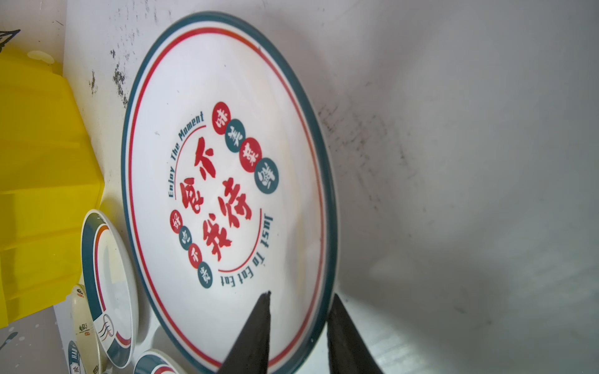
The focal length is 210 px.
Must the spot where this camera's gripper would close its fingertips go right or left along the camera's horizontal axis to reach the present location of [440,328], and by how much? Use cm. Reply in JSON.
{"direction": "right", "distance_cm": 5.5}

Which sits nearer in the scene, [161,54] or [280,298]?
[280,298]

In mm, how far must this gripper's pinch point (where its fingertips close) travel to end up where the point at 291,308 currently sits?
22

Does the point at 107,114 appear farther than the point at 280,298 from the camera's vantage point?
Yes

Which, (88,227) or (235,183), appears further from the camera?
(88,227)

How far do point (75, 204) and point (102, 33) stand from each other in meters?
0.201

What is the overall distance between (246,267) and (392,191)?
9.8cm

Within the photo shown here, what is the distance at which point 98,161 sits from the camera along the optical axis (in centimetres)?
28.8

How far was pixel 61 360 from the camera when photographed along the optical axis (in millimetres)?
641

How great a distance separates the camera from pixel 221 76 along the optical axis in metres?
0.121

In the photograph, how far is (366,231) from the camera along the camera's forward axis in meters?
0.092

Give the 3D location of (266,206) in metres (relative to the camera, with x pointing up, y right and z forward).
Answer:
(-0.012, -0.018, 0.120)

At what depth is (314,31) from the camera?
9.7 centimetres

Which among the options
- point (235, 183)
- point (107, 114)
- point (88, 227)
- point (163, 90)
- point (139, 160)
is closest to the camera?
point (235, 183)

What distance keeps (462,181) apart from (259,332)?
84mm

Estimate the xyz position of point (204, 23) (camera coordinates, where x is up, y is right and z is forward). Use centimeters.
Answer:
(8.0, -5.0, 11.2)

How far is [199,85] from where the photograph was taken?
0.438ft

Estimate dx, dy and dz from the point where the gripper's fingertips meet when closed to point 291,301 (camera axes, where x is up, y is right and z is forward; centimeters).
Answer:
(-0.9, -0.3, 1.9)

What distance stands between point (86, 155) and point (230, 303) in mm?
302

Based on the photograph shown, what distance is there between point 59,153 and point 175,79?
24.9 centimetres

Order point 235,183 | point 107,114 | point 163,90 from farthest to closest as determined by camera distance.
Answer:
point 107,114, point 163,90, point 235,183

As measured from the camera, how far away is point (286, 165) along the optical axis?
0.353 feet

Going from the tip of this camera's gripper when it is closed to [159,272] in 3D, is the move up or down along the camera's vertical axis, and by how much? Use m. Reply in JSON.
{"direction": "down", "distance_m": 0.021}

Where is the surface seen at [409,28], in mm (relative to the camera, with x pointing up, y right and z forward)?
(53, 40, 77)

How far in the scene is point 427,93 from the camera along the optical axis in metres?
0.075

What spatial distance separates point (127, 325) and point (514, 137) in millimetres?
390

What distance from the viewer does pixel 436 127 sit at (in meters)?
0.075
